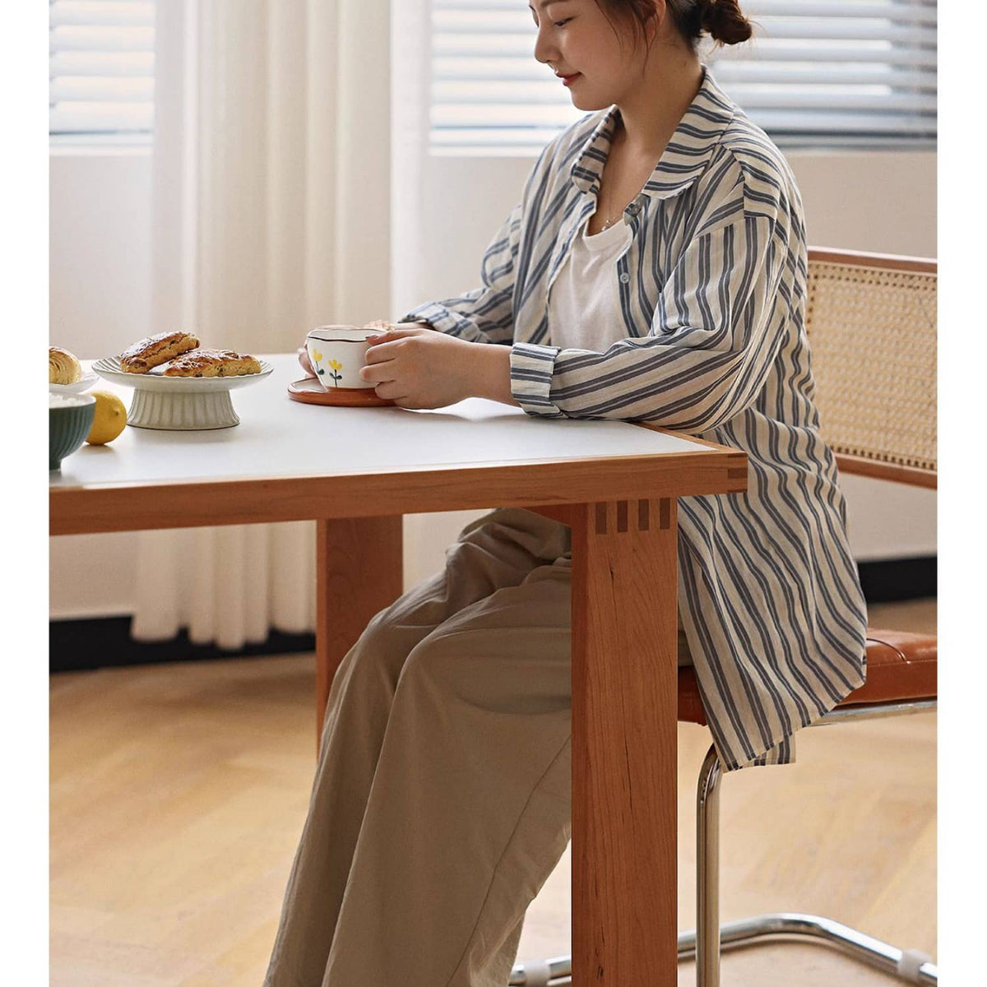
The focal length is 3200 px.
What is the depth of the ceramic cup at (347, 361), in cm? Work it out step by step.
Edge pixels: (307, 333), (384, 333)
Real size ≈ 7.0 cm
Size in pixels = 384 − 307 = 77 px
Depth = focal length × real size ÷ size in pixels = 3200 × 7.0 ÷ 77 = 290.9 cm
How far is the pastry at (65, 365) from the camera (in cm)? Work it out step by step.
Edge pixels: (63, 348), (63, 385)
Real size ≈ 3.2 cm
Size in pixels = 385 − 348 = 37 px
Depth = focal length × real size ÷ size in pixels = 3200 × 3.2 ÷ 37 = 276.8 cm
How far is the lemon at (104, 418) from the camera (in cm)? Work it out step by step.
Edge pixels: (102, 390), (102, 446)
Real size ≈ 4.7 cm
Size in pixels = 446 − 390 = 56 px
Depth = focal length × real size ÷ size in pixels = 3200 × 4.7 ÷ 56 = 268.6 cm
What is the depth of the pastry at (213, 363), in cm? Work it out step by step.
Edge pixels: (167, 364), (262, 368)
Real size ≈ 8.3 cm
Size in pixels = √((262 − 167)² + (368 − 364)²) = 95 px
Depth = focal length × real size ÷ size in pixels = 3200 × 8.3 ÷ 95 = 279.6 cm
